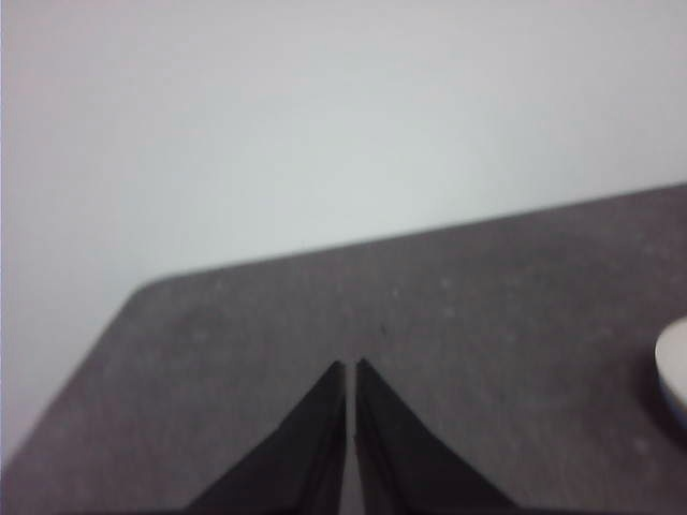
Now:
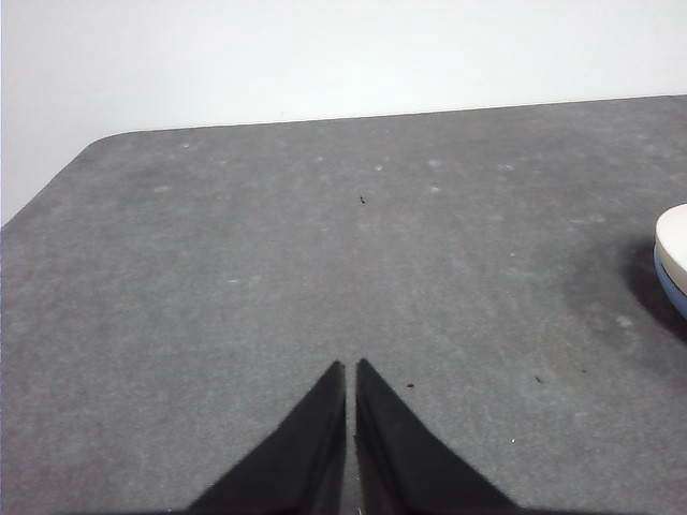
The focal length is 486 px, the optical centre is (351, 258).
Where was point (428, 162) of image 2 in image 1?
[441, 283]
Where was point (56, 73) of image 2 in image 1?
[103, 234]
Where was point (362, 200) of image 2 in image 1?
[383, 330]
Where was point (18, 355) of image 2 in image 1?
out of view
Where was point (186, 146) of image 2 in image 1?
[219, 287]
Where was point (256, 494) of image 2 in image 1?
on the gripper
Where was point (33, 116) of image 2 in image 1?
[83, 273]
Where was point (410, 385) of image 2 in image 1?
out of view
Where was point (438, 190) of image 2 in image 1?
[452, 313]
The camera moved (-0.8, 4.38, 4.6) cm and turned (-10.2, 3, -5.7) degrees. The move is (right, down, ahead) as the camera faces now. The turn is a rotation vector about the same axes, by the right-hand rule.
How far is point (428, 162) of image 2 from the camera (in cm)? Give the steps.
Same point in image 1: (441, 283)
Lens distortion: small
Corrected for the turn = (441, 283) rotated by (10.2, -3, 5.7) degrees = (417, 204)
Disparity in y = 204 - 162 = 42 px
Pixels from centre = 204 - 258 = -54 px
Depth = (focal length · move down - pixels from centre · move ahead) / disparity = (486 · 4.38 - (-54) · 4.6) / 42 = (2128.68 - (-248.4)) / 42 = 2377.08 / 42 = 56.6 cm
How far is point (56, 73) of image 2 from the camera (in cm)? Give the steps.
Same point in image 1: (103, 234)
Lens distortion: small
Corrected for the turn = (103, 234) rotated by (10.2, -3, 5.7) degrees = (70, 116)
Disparity in y = 116 - 73 = 43 px
Pixels from centre = 116 - 258 = -142 px
Depth = (focal length · move down - pixels from centre · move ahead) / disparity = (486 · 4.38 - (-142) · 4.6) / 43 = (2128.68 - (-653.2)) / 43 = 2781.88 / 43 = 64.7 cm
